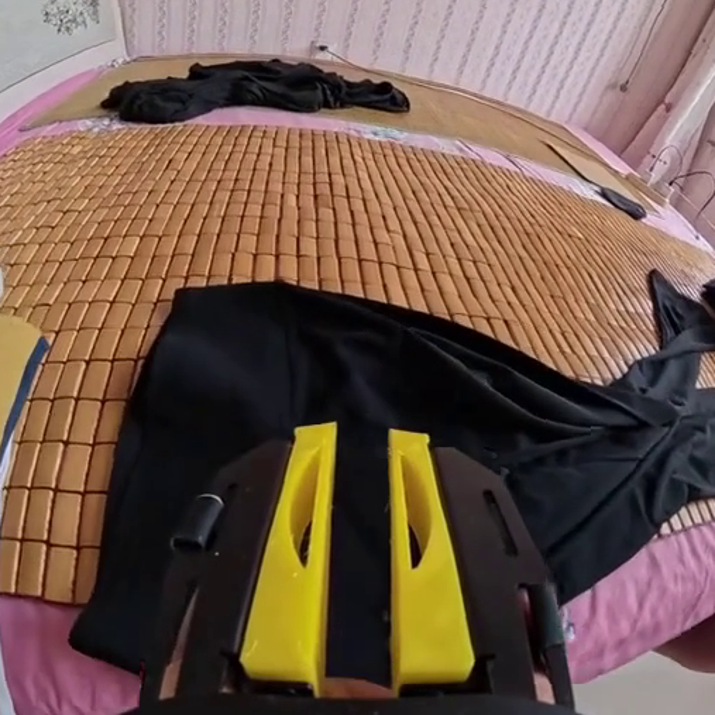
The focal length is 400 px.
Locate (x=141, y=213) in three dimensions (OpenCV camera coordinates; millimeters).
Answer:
(-300, -211, 502)

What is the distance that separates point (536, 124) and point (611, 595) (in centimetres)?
184.9

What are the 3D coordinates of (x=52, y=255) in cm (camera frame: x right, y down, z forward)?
(-39.1, -14.7, 42.6)

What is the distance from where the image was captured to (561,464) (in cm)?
33.2

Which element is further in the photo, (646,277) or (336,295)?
(646,277)

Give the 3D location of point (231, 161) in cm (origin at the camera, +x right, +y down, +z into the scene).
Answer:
(-22.0, -35.2, 65.3)

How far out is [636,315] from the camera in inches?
23.99

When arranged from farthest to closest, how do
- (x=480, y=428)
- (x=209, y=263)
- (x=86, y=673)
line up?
1. (x=209, y=263)
2. (x=480, y=428)
3. (x=86, y=673)

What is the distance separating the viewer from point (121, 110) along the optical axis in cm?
77.8

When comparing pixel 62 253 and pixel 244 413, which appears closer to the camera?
pixel 244 413

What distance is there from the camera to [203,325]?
35.8 centimetres

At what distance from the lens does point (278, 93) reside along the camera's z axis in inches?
35.57

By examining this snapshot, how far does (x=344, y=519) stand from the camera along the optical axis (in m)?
0.27

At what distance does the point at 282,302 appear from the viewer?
39.2 cm

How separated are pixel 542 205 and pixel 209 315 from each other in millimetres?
775

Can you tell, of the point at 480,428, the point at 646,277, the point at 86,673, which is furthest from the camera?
the point at 646,277

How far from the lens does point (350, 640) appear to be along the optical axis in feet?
0.70

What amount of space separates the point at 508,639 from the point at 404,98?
4.626 ft

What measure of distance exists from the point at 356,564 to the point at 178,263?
1.263 ft

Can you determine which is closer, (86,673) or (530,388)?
(86,673)

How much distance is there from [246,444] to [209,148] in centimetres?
64.3

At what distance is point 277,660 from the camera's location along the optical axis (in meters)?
0.05

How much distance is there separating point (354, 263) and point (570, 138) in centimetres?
168.4
